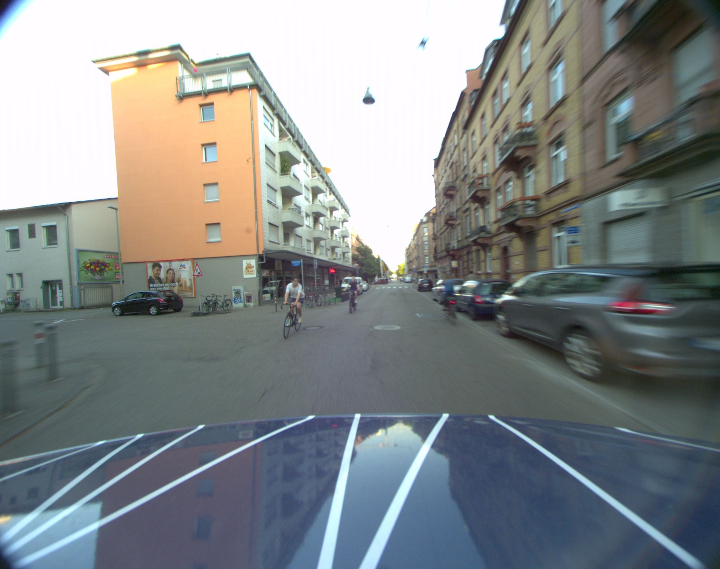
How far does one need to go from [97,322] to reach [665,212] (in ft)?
78.0

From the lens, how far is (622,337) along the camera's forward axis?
3089 mm

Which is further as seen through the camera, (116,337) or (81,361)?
(116,337)

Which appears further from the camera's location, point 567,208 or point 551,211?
point 551,211

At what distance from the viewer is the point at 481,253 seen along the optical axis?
2213 cm

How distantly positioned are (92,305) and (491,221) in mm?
33153

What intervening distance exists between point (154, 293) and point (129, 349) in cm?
948

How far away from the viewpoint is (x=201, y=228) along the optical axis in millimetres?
18326

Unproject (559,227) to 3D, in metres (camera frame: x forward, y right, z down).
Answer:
(11.79, 8.99, -2.56)

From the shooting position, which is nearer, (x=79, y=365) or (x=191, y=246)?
(x=79, y=365)

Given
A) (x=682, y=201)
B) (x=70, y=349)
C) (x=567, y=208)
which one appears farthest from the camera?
(x=567, y=208)

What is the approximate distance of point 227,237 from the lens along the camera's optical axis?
17634 mm

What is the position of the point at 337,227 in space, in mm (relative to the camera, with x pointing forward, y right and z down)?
(36885, -3236, -8092)

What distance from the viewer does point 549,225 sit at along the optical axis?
12.3 meters

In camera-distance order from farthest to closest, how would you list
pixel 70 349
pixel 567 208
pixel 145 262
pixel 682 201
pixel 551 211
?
pixel 145 262
pixel 551 211
pixel 567 208
pixel 70 349
pixel 682 201

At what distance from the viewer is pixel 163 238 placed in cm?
1833

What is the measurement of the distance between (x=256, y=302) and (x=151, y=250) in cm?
876

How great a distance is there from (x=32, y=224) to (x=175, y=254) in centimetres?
1503

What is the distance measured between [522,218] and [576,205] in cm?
274

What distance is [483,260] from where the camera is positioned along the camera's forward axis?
2146 cm

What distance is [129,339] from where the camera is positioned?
8.79 metres

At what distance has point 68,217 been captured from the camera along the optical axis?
20.8m

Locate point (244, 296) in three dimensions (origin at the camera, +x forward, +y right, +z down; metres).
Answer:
(17.38, -7.73, 0.82)
